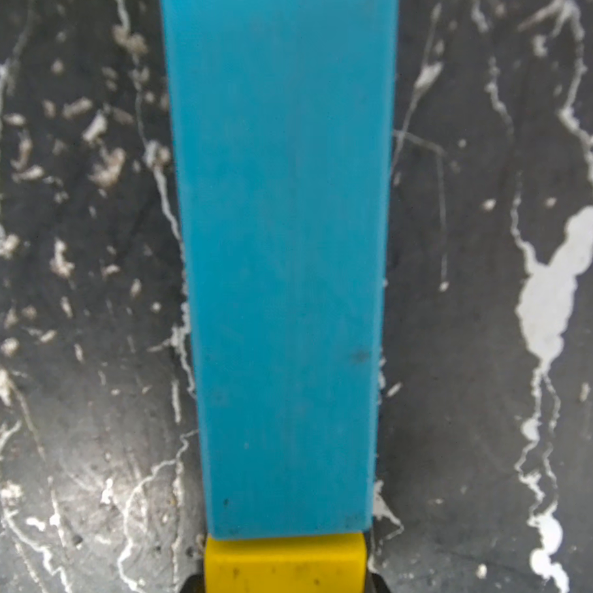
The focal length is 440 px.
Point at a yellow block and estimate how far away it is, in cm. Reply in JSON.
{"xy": [282, 586], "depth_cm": 8.0}
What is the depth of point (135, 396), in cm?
8.5
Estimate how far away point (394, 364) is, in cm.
8.5
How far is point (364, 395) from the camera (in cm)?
7.0
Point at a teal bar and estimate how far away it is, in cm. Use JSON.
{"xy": [277, 19], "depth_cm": 5.3}
